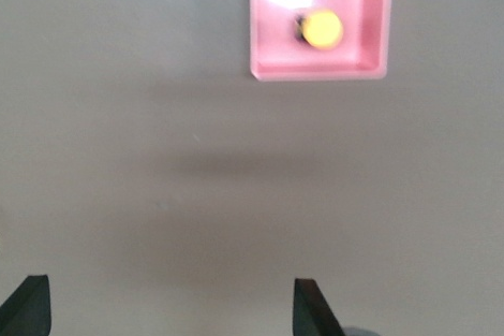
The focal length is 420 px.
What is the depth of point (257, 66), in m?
0.516
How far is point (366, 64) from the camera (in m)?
0.493
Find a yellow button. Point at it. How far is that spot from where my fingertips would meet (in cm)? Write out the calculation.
Where the fingertips would meet: at (175, 289), depth: about 16.4 cm
Yellow button: at (321, 26), depth: about 43.3 cm
Ahead = object depth - fingertip depth = 43.3 - 16.4 = 26.9 cm
Right of the fingertips: about 13.4 cm
Down from the fingertips: about -17.6 cm
Total distance = sqrt(ahead^2 + right^2 + down^2) = sqrt(26.9^2 + 13.4^2 + (-17.6)^2) = 34.8 cm
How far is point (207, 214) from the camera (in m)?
0.589
